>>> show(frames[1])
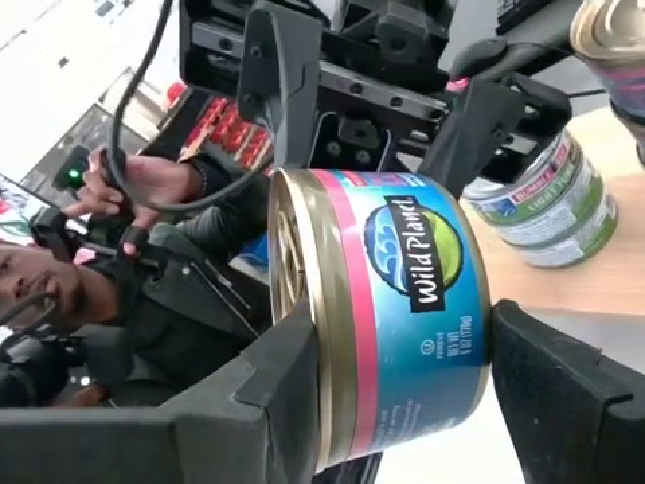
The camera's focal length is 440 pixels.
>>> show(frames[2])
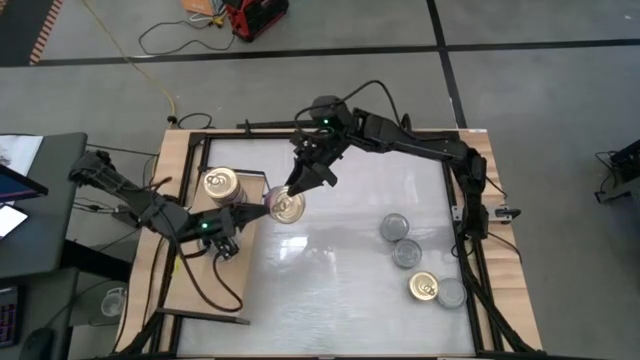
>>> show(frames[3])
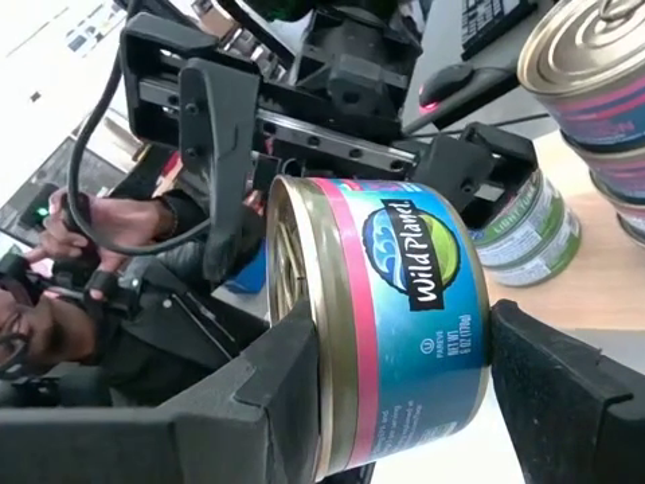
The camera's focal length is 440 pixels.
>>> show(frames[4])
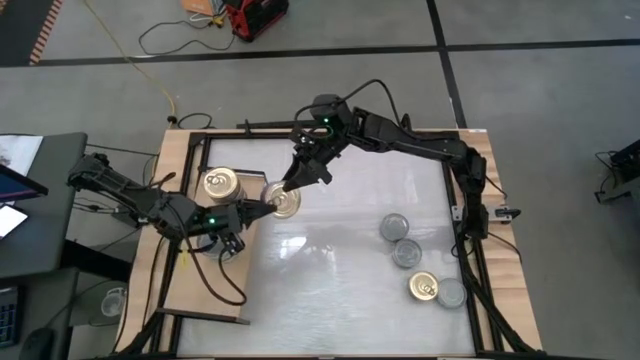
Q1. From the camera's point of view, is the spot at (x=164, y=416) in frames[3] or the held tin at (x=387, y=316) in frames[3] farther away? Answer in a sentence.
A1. Ranking the held tin at (x=387, y=316) in frames[3] and the spot at (x=164, y=416) in frames[3] by depth, the farther comes out as the held tin at (x=387, y=316) in frames[3].

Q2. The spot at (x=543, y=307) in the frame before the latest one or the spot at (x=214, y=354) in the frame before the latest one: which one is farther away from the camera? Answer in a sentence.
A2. Checking the spot at (x=543, y=307) in the frame before the latest one against the spot at (x=214, y=354) in the frame before the latest one, the farther from the camera turns out to be the spot at (x=214, y=354) in the frame before the latest one.

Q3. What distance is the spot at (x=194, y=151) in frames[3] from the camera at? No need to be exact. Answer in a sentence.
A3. The camera depth at the spot at (x=194, y=151) in frames[3] is 20 cm.

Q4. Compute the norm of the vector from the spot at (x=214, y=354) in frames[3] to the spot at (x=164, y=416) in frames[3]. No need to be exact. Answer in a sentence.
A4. The real-world distance between the spot at (x=214, y=354) in frames[3] and the spot at (x=164, y=416) in frames[3] is approximately 81 cm.

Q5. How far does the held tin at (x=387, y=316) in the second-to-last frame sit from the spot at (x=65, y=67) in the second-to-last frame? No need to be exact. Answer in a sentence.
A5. As the crow flies, the spot at (x=65, y=67) in the second-to-last frame to the held tin at (x=387, y=316) in the second-to-last frame is 459 cm.

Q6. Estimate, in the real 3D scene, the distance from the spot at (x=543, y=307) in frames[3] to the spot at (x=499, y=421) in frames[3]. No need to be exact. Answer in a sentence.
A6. The spot at (x=543, y=307) in frames[3] and the spot at (x=499, y=421) in frames[3] sit about 20 cm from each other.

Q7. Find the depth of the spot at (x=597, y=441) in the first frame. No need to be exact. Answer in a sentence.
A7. The camera is separated from the spot at (x=597, y=441) in the first frame by 6 cm.

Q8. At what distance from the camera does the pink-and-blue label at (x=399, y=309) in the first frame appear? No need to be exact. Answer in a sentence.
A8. The z-distance from the camera to the pink-and-blue label at (x=399, y=309) in the first frame is 9 cm.

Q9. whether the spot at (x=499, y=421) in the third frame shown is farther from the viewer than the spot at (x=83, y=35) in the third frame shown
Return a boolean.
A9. False

